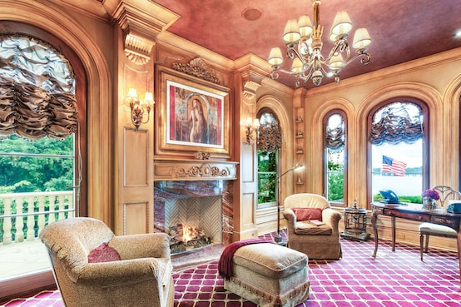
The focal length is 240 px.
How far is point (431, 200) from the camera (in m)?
3.318
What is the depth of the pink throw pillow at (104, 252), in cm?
203.3
